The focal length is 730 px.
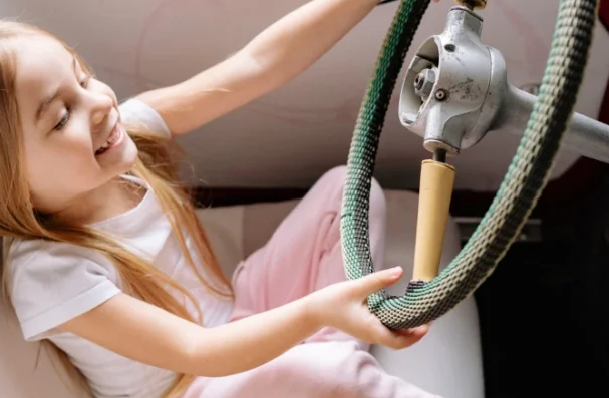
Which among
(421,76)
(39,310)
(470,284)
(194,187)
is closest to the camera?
(470,284)

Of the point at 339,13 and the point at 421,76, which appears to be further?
the point at 339,13

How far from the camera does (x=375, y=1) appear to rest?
2.51 ft

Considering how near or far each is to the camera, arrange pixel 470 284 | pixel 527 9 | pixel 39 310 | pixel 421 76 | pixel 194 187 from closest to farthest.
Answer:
1. pixel 470 284
2. pixel 421 76
3. pixel 39 310
4. pixel 527 9
5. pixel 194 187

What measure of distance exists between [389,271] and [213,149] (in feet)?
1.96

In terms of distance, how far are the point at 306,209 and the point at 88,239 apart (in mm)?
290

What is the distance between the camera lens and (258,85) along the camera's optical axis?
2.76ft

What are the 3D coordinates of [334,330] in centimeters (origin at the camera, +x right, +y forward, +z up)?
(3, 80, -15)

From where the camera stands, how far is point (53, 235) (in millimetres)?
714

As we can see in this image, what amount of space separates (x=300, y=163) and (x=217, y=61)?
22 cm

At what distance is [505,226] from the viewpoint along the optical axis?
0.39 metres

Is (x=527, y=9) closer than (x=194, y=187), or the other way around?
(x=527, y=9)

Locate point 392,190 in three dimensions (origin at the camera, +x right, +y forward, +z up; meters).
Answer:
(0.12, 1.02, 0.01)

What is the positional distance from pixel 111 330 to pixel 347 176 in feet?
0.86

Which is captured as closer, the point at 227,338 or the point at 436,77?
the point at 436,77

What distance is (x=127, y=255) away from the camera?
2.45ft

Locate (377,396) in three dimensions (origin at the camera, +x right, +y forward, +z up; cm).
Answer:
(7, 72, -20)

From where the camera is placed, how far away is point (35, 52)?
2.15ft

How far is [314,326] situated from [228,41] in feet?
1.42

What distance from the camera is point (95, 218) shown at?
787 millimetres

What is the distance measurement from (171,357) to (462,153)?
554 millimetres

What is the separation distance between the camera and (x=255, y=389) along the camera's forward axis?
74 centimetres

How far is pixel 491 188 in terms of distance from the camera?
1.13 m
